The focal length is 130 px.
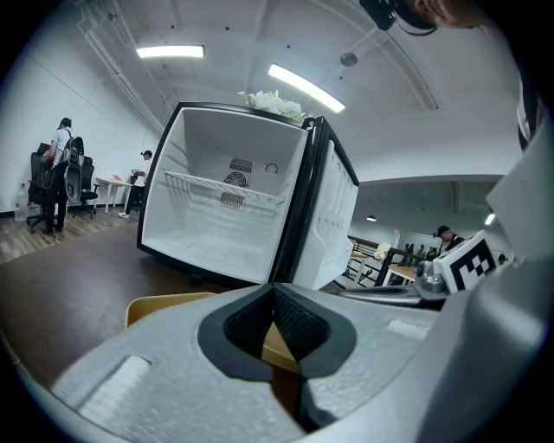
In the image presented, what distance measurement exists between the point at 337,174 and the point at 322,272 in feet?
1.03

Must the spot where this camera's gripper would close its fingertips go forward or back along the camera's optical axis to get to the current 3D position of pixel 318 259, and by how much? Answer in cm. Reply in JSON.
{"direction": "forward", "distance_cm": 15.8}

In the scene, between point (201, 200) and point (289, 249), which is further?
point (201, 200)

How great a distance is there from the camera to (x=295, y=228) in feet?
0.89

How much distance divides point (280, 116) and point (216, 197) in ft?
1.20

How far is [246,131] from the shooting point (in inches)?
13.74

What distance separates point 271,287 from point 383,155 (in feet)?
10.30

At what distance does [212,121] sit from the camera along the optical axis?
31.6 cm

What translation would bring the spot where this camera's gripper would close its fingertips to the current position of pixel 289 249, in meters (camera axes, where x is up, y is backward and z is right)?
(-0.011, -0.163, 0.024)

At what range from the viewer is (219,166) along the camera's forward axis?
1.584 feet

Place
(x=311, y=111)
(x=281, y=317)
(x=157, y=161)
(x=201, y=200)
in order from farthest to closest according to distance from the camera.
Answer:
(x=311, y=111), (x=201, y=200), (x=157, y=161), (x=281, y=317)

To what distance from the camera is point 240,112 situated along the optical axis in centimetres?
28.5

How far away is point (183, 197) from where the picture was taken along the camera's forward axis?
0.43 m

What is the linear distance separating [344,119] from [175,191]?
3524 mm

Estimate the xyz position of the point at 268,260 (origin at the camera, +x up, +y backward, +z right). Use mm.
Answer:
(-107, -325, -15)

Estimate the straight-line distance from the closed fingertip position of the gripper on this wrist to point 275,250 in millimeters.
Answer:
200

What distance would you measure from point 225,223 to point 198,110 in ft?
1.30

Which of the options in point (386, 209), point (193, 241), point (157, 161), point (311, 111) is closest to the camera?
point (157, 161)

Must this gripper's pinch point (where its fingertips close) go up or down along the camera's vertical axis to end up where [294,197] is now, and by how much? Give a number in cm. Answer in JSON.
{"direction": "up", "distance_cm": 10.7}

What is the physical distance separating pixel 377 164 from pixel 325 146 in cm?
281.6

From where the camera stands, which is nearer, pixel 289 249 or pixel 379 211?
pixel 289 249

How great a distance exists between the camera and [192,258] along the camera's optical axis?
311 millimetres

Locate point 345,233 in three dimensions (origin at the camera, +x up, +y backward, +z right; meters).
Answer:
(-0.059, -0.511, 0.301)

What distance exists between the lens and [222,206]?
0.50 metres

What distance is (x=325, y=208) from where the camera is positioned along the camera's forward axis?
0.36 m

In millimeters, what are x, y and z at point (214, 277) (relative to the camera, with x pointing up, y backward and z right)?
(-149, -301, -154)
